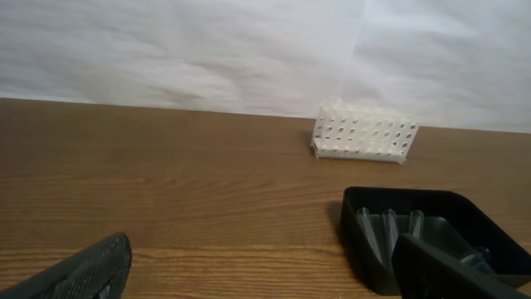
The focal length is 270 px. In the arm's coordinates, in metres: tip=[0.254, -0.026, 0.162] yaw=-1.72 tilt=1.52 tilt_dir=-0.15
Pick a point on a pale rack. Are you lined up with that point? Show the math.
Pale rack: at (367, 133)
Where the gripper would land if it went straight down: below the picture
Error right in the picture ≈ 0.199 m
Error up in the picture ≈ 0.380 m
Picture right, in the arm's axes = (cos(yaw), sin(yaw)) = (cos(-1.72), sin(-1.72)) = (-0.149, -0.989)
Picture up, in the arm's axes = (-sin(yaw), cos(yaw)) = (0.989, -0.149)
Move = error right × picture right + error up × picture up = 0.199 × (-0.149, -0.989) + 0.380 × (0.989, -0.149) = (0.346, -0.253) m
Goal = tip + move = (0.254, -0.026) + (0.346, -0.253) = (0.600, -0.279) m
Length of the move = √(0.346² + (-0.253)²) = 0.429 m
Lined up (within 0.02 m)? 0.429 ≥ 0.02, so no
